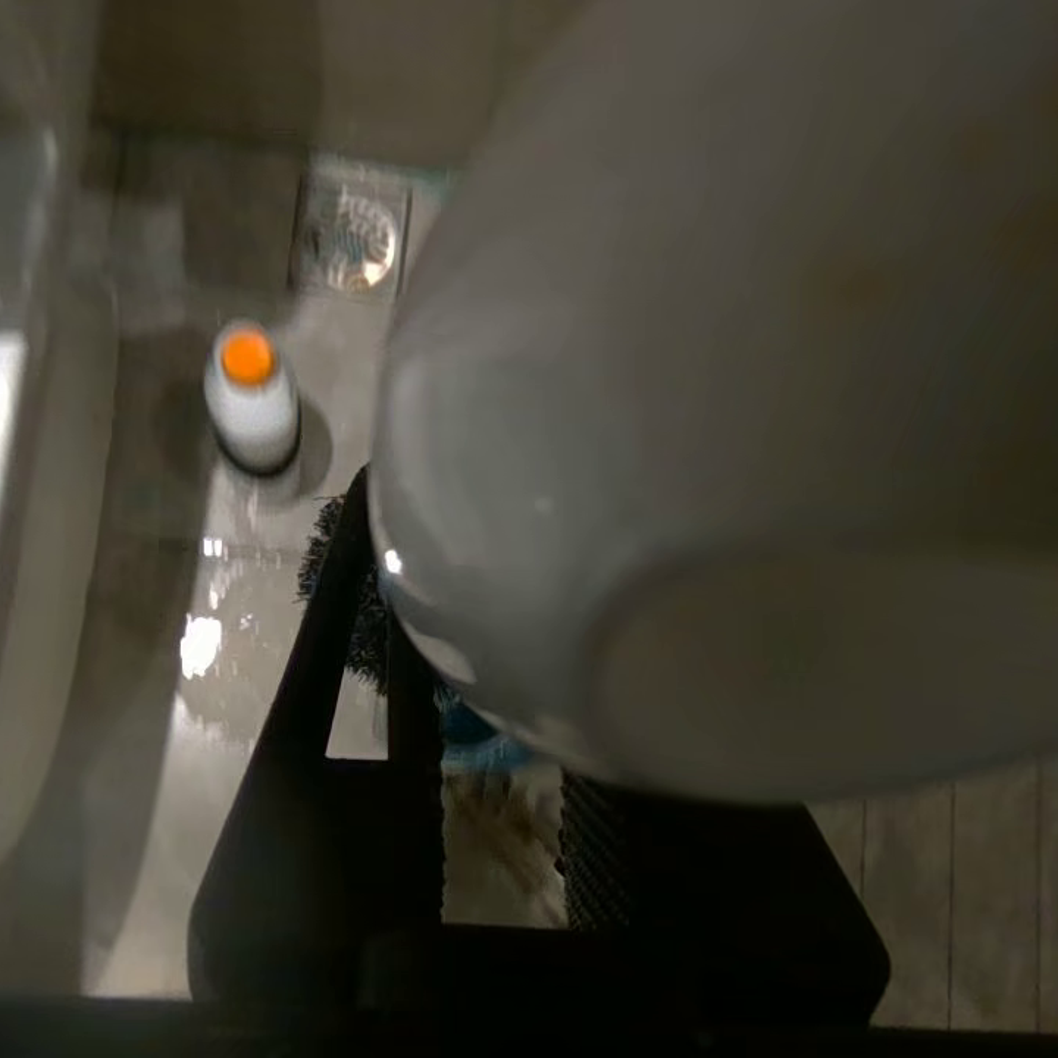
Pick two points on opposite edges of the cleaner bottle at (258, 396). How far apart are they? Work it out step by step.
Physical size ≈ 5.7 cm
Endpoints: (207, 412), (294, 385)
Apparent size = √((294 - 207)² + (412 - 385)²) = 91 px
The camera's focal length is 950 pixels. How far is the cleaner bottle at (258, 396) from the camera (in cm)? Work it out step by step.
Depth = focal length × physical size / apparent size = 950 × 5.7 / 91 = 59.5 cm
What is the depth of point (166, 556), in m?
0.804
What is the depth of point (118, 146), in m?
0.856
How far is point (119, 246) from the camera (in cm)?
84.2
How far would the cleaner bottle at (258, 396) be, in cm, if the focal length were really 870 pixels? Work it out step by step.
Depth = focal length × physical size / apparent size = 870 × 5.7 / 91 = 54.5 cm
